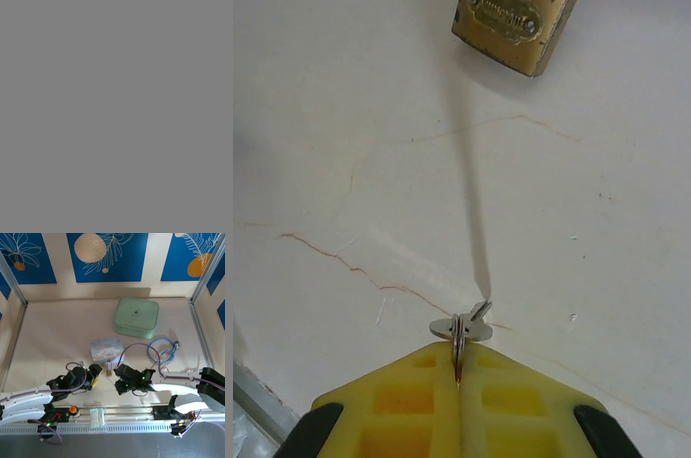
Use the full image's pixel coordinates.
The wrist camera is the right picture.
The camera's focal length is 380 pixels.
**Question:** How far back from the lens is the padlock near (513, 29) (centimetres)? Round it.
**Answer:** 10 cm.

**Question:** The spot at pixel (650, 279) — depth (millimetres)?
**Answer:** 105 mm.

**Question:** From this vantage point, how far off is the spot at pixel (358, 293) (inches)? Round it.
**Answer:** 5 in.

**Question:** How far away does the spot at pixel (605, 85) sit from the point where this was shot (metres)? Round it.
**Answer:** 0.11 m.

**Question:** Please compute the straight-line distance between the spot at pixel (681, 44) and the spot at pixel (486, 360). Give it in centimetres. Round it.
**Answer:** 9 cm.

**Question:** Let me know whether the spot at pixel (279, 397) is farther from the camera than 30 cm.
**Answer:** Nope.

